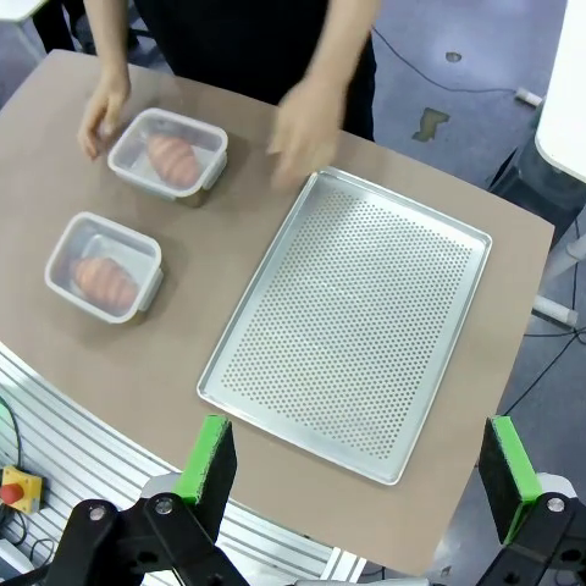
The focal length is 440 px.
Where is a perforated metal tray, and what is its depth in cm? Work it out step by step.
Location: (350, 320)
Opposite edges: (293, 444), (405, 197)
Apparent size = √((405 - 293)² + (444 - 197)²) = 271 px
True size ≈ 40.7 cm
Depth = focal length × true size / apparent size = 440 × 40.7 / 271 = 66.1 cm
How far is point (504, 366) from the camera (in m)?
0.628
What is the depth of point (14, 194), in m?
0.660
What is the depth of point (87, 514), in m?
0.087
